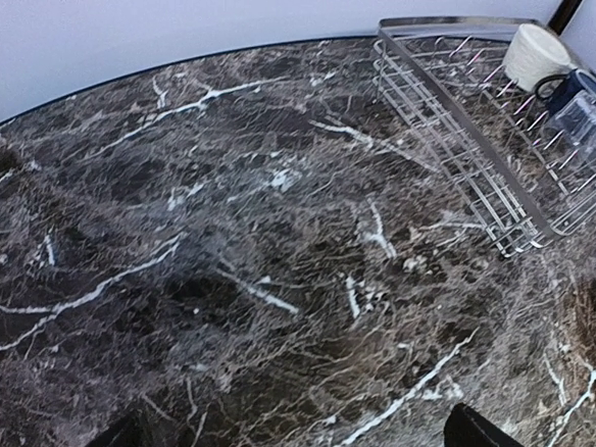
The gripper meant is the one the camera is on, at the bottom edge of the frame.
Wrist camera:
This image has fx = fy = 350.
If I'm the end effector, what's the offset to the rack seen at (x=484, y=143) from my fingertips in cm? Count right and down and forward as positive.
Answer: (16.8, -6.1, 22.4)
